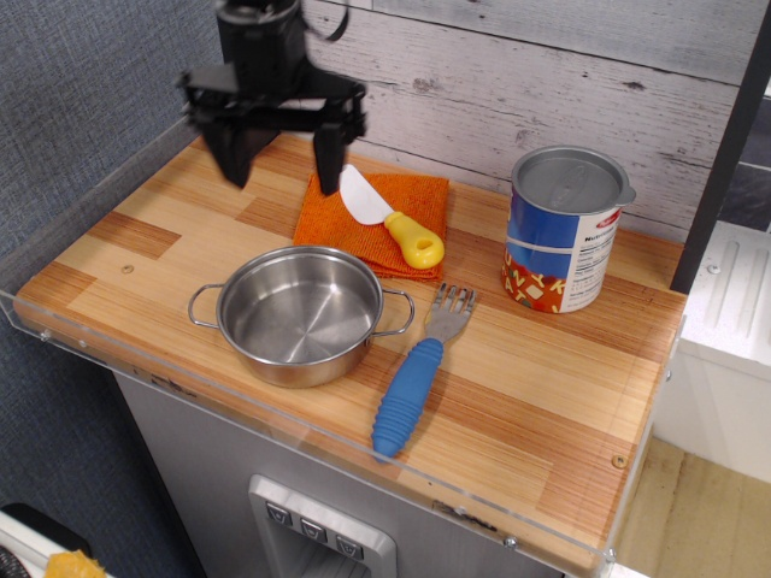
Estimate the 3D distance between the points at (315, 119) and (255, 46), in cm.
5.2
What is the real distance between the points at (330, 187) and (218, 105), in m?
0.075
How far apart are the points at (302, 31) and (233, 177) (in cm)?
9.1
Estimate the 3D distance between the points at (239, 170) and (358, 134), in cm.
8.0
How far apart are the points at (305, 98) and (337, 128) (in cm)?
2.3
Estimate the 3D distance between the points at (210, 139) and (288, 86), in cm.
5.8
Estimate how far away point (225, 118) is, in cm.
39.9
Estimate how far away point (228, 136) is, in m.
0.406
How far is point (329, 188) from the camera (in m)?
0.420
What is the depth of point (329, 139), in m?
0.392
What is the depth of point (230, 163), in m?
0.414
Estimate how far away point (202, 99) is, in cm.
39.6
